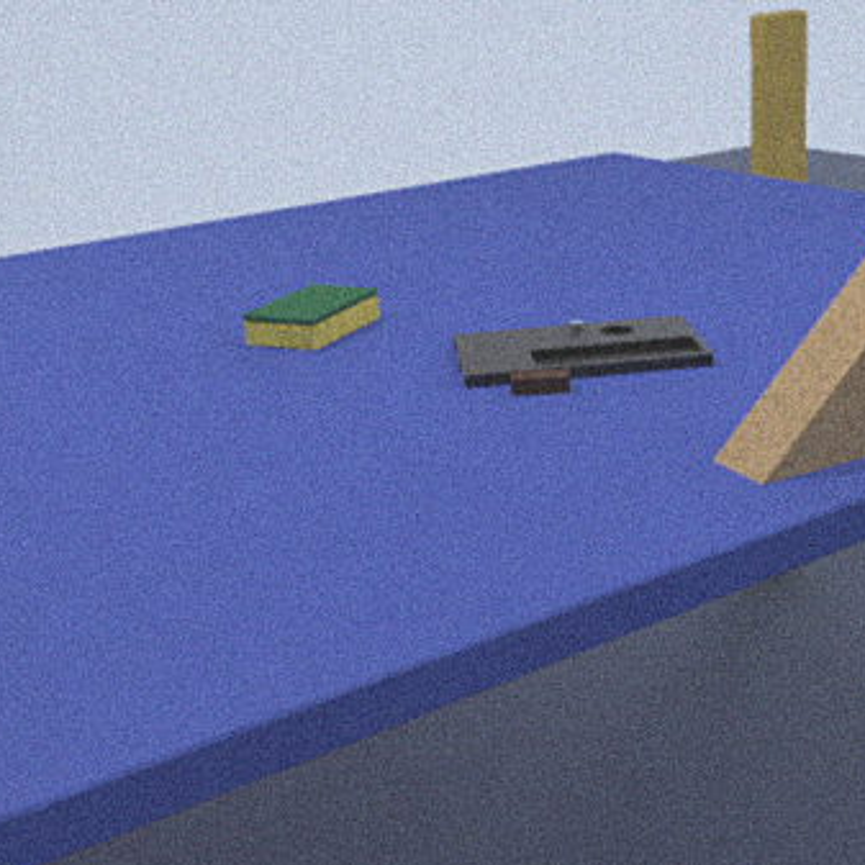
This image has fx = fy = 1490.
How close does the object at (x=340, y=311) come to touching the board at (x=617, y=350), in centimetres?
10.6 centimetres.
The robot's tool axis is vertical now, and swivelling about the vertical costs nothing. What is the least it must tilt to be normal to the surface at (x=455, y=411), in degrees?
0°.
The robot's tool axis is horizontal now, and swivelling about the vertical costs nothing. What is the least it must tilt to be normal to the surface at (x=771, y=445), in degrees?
47°.
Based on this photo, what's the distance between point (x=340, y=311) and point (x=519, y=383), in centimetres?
23.7 centimetres.
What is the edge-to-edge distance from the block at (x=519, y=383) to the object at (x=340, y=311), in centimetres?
20.5 centimetres.
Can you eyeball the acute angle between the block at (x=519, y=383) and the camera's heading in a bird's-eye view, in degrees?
86°.
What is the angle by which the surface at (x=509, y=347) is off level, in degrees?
0°.
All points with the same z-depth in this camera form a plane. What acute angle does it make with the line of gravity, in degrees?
19°.
